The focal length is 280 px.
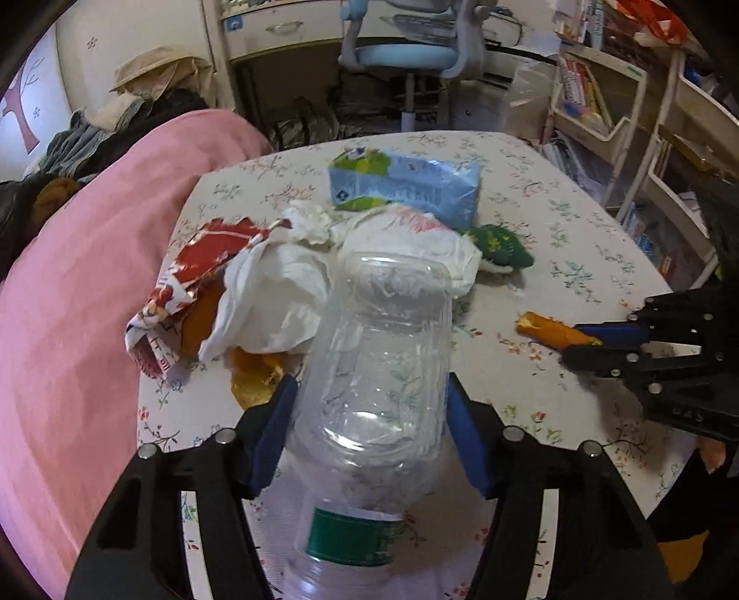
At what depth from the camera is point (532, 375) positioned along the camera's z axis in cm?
15.0

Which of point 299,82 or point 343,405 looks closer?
point 343,405

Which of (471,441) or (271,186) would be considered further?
(271,186)

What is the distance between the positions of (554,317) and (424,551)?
0.172 m

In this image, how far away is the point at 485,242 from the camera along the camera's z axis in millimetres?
180

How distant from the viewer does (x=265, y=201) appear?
0.262m

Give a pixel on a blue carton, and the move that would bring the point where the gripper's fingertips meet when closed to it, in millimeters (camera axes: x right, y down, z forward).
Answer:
(407, 184), offset (30, -133, 75)

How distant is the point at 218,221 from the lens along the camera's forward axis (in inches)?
8.08

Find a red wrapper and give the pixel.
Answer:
[202,258]

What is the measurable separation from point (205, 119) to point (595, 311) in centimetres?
69.0

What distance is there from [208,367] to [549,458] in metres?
0.183

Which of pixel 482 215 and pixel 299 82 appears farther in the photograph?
pixel 299 82

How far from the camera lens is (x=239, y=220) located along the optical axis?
24.6cm

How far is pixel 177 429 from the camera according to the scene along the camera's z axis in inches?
5.21

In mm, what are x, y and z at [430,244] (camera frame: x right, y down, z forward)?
(37, -39, 164)

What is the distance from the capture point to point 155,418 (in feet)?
0.441

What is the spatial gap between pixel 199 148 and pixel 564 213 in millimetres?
535

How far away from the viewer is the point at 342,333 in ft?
0.365

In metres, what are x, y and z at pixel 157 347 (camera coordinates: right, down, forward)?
(-0.125, 0.022, 0.133)
